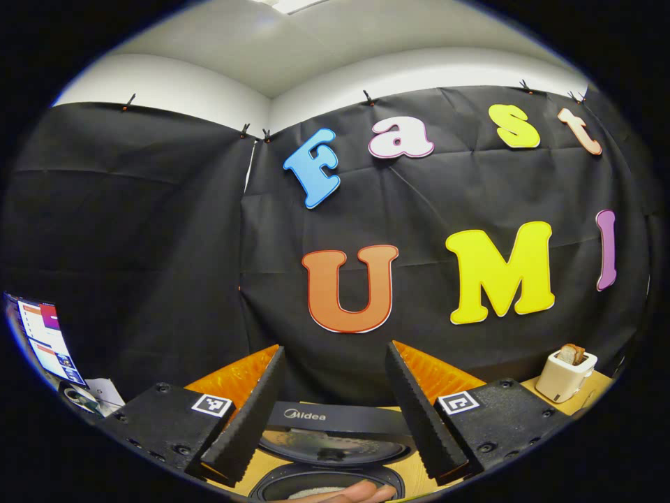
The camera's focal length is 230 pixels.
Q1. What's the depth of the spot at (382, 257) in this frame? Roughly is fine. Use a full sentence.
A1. The distance between the lens and the spot at (382, 257) is 604 mm.

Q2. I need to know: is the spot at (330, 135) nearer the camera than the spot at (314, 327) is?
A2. No.

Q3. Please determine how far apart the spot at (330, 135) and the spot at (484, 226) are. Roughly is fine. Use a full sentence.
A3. A straight line from the spot at (330, 135) to the spot at (484, 226) would be 644 mm long.

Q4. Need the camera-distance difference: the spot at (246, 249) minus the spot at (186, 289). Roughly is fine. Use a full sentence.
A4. Compared with the spot at (186, 289), the spot at (246, 249) is farther from the lens by 159 mm.

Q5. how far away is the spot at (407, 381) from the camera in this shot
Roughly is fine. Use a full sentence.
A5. Seen from the camera, the spot at (407, 381) lies at a depth of 88 mm.

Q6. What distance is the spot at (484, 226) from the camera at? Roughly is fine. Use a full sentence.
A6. The camera depth at the spot at (484, 226) is 484 mm.

